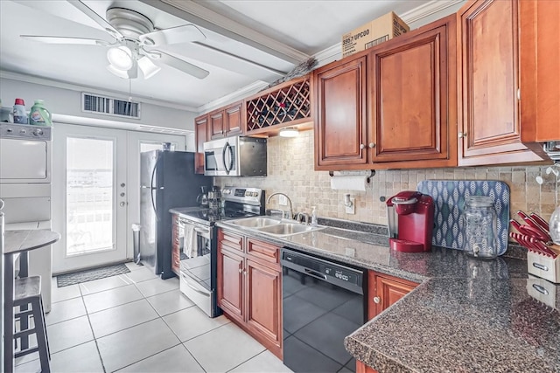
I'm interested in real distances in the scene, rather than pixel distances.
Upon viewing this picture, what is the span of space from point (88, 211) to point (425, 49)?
175 inches

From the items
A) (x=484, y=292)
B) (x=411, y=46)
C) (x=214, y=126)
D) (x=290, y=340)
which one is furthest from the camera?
(x=214, y=126)

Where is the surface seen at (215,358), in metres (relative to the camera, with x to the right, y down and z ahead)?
(-0.49, 1.30, 2.07)

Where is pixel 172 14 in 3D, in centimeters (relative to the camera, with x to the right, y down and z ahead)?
(-68, -109, 174)

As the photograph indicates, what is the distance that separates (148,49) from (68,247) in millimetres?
3169

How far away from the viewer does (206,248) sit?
2.73m

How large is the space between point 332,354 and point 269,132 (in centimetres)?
194

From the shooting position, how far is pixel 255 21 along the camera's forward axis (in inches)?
80.3

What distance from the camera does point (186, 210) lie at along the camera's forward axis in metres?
3.53

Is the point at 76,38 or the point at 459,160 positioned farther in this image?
the point at 76,38

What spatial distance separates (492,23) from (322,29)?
4.11 feet

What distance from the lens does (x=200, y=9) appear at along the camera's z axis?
1.85 meters

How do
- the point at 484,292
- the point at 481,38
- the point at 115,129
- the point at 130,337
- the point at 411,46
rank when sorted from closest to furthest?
the point at 484,292 → the point at 481,38 → the point at 411,46 → the point at 130,337 → the point at 115,129

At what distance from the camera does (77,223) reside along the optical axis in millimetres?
3859

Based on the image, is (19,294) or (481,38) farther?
(19,294)

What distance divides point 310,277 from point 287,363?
72 cm

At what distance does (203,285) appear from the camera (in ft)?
9.08

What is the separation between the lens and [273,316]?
6.78ft

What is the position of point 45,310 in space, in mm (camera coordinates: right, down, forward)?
(-2326, 1230, 2709)

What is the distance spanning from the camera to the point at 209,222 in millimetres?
2674

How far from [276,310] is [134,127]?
3.42 meters

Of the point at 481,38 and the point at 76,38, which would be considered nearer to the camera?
the point at 481,38

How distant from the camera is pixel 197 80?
128 inches
